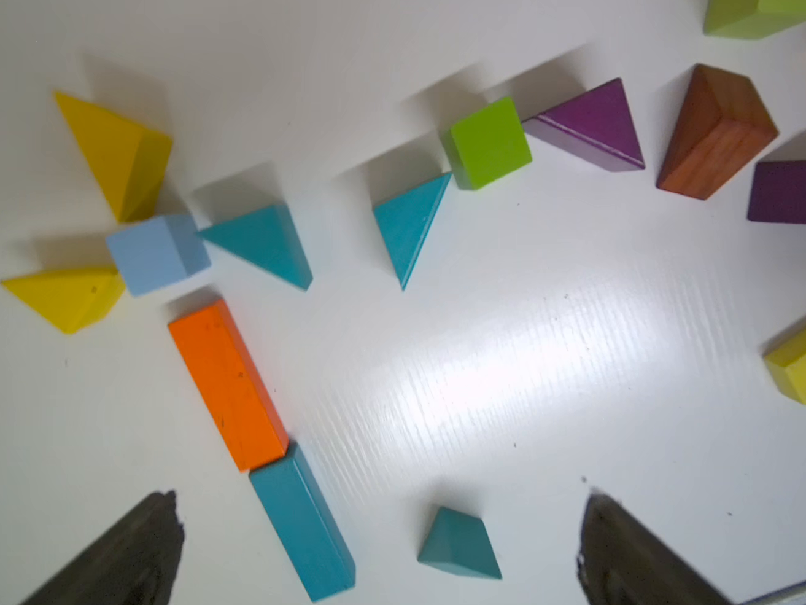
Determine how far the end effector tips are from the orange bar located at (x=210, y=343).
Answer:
Approximately 6.0 inches
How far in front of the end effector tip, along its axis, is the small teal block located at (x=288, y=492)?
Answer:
Approximately 3.8 inches
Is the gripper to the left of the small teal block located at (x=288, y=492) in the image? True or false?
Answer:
False
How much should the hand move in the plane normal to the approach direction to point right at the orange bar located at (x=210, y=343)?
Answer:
3.5 inches to the left, then 1.5 inches down
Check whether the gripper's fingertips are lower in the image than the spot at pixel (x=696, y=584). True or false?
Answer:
False
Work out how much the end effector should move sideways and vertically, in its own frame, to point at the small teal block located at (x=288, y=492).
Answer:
2.0 inches to the left, then 4.7 inches down
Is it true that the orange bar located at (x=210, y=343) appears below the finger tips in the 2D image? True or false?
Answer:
False
